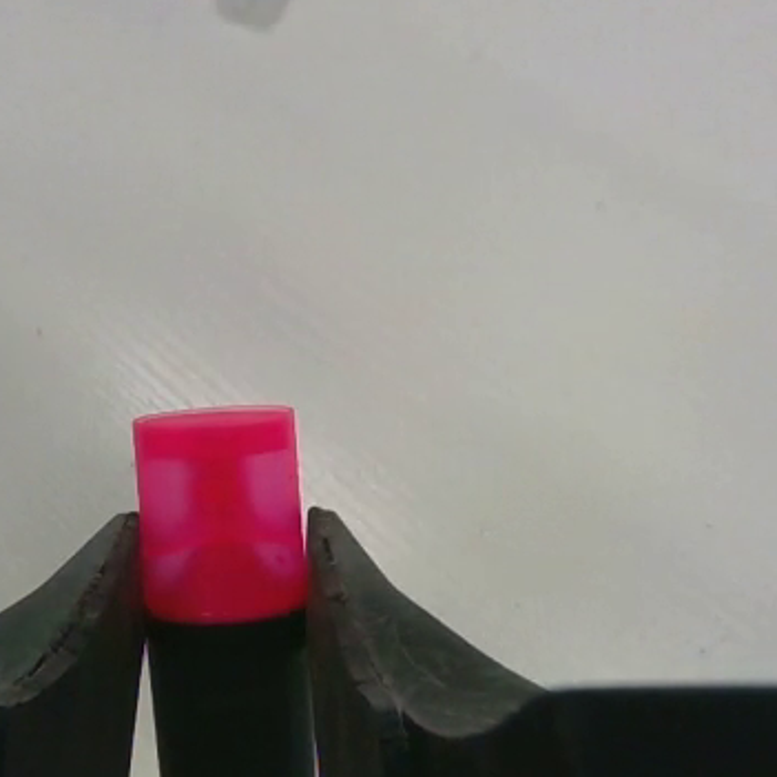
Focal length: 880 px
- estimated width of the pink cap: 1.0 inches
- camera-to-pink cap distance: 5.3 inches
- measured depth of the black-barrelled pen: 5.6 inches
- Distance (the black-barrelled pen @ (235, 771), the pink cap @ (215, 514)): 1.7 inches
